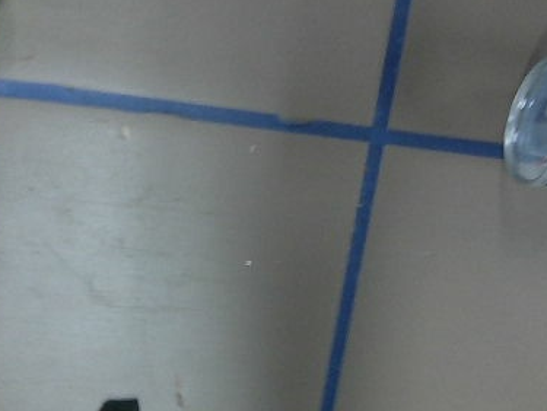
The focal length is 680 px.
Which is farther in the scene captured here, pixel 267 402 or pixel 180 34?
pixel 267 402

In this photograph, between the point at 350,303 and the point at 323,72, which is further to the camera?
the point at 350,303

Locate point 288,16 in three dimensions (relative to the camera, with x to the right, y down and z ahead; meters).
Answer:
(0.009, -0.111, 0.408)

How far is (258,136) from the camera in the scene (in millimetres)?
422

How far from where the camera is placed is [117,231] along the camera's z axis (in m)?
0.427

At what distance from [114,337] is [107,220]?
3.08 inches

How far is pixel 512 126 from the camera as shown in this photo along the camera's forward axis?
0.429 meters

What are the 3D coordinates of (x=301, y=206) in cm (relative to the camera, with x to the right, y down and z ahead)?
(1.8, 0.1, 43.4)

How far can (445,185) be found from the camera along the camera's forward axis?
0.439 m

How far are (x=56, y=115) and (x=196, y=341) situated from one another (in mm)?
166

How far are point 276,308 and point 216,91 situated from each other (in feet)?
0.474

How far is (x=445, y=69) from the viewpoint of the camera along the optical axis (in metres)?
0.423

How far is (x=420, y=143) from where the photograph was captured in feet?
1.416

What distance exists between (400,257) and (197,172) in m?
0.143

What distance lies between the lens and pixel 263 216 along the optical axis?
1.421 feet

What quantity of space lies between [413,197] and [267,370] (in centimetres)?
15.2

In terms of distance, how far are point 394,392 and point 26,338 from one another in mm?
249

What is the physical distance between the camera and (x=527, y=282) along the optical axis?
459 mm

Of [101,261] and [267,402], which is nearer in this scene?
[101,261]

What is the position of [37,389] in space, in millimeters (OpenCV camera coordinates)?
(-155, 121, 447)

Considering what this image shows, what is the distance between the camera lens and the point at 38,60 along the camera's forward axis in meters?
0.402

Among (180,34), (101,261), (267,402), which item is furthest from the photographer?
(267,402)

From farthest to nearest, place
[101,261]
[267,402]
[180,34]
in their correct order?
1. [267,402]
2. [101,261]
3. [180,34]
